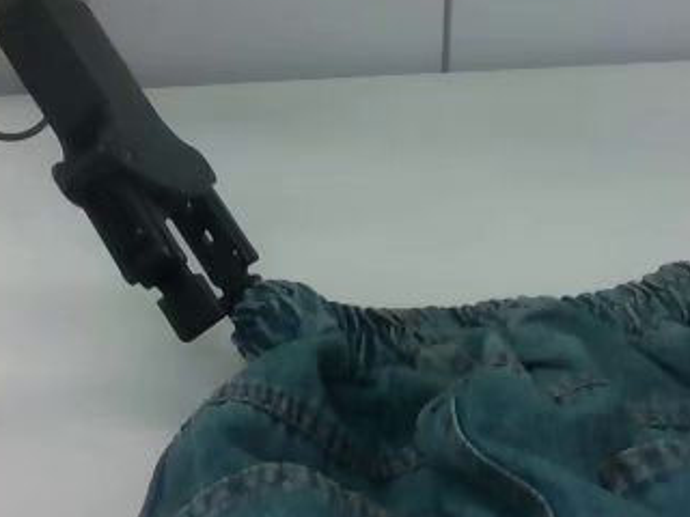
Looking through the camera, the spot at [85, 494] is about 44.0 centimetres away.
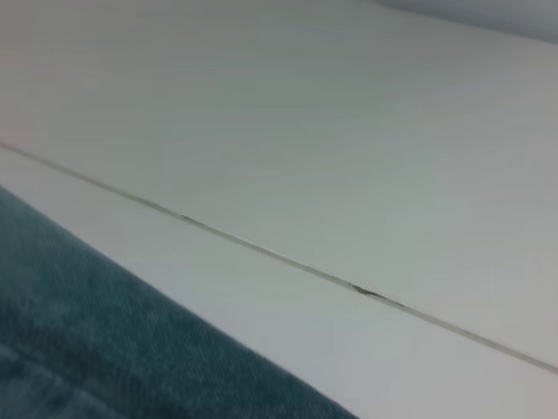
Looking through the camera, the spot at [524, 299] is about 39.1 centimetres away.
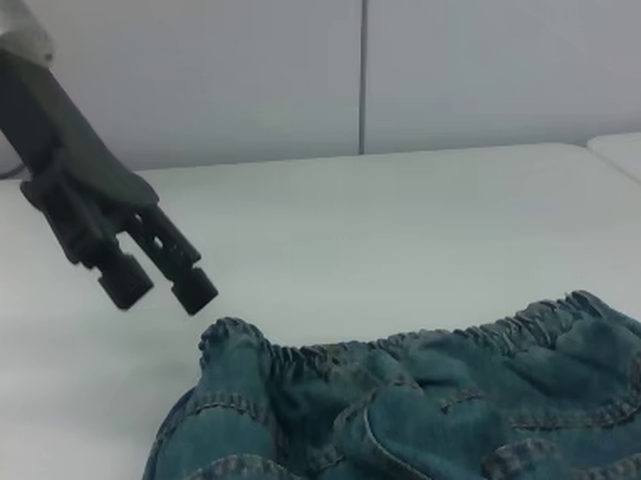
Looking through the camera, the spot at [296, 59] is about 79.7 centimetres away.
